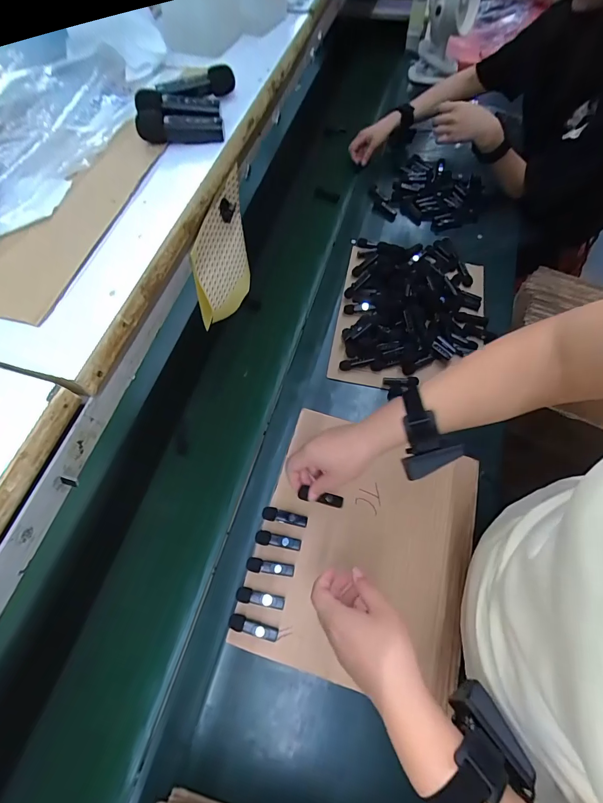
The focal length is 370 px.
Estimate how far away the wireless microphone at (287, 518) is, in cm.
54.8
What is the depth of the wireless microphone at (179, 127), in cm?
28.4
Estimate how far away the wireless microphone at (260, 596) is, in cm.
50.3
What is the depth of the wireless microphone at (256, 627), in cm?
50.1
